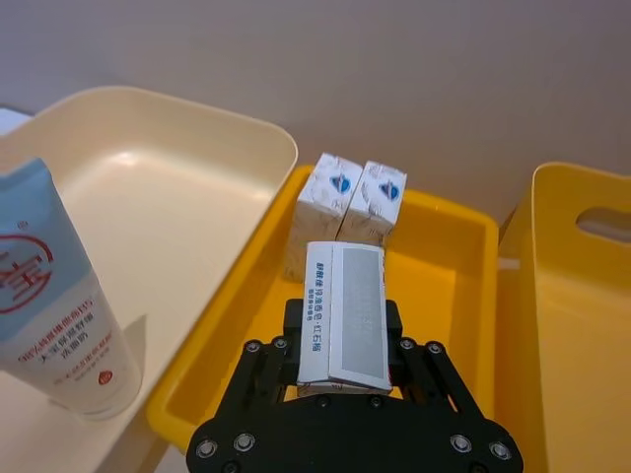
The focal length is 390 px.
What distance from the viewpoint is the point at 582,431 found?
292 mm

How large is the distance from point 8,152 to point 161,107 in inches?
5.56

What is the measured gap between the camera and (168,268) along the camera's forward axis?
352 mm

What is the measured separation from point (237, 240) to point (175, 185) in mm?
106

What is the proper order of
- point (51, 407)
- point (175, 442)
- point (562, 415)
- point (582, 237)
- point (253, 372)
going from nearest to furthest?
point (253, 372) < point (175, 442) < point (51, 407) < point (562, 415) < point (582, 237)

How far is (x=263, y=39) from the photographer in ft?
1.066

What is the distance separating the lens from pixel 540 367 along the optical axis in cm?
18.8

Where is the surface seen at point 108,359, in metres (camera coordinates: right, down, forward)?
(-0.127, 0.075, 0.233)

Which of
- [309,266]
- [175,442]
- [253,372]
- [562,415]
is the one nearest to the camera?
[253,372]

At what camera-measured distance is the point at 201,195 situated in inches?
16.33

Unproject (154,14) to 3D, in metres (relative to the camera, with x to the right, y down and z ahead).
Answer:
(-0.146, -0.199, 0.343)

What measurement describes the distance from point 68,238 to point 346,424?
0.532 ft

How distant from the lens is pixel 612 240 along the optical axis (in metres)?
0.339

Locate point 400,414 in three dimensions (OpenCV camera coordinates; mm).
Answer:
(25, 54, 118)

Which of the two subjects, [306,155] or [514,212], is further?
[306,155]

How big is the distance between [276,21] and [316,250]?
23.6 cm

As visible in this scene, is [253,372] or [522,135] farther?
[522,135]

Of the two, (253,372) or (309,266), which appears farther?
(309,266)

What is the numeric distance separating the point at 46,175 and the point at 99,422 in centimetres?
17.8

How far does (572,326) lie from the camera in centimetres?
34.7

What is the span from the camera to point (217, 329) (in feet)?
0.795

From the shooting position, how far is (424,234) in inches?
13.87

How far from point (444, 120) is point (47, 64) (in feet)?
1.404
